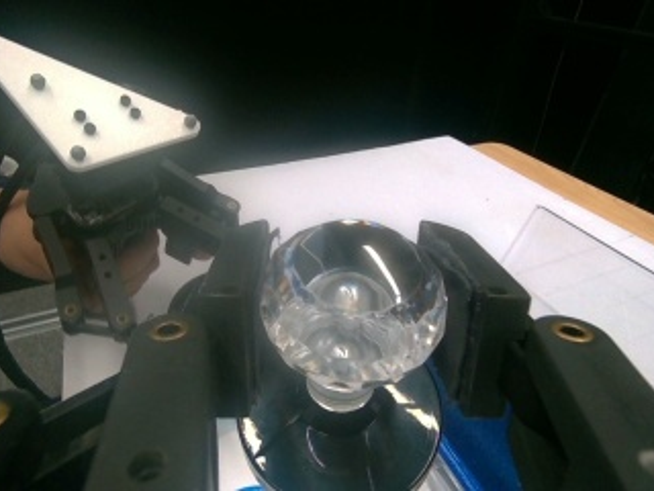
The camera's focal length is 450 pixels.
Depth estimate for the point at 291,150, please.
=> 122.0 centimeters or so.
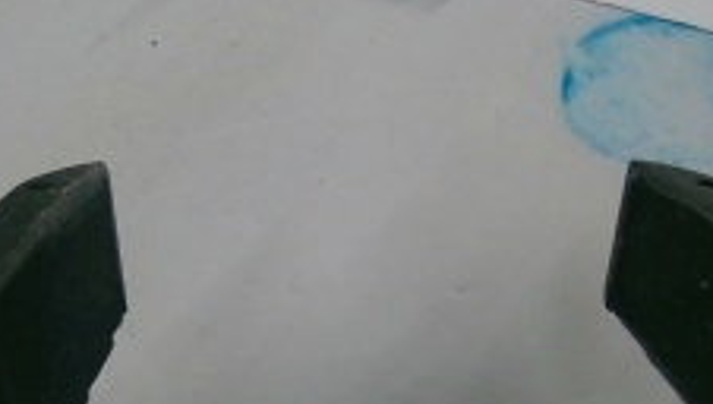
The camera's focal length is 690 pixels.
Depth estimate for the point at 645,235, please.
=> 9.5 centimeters or so.
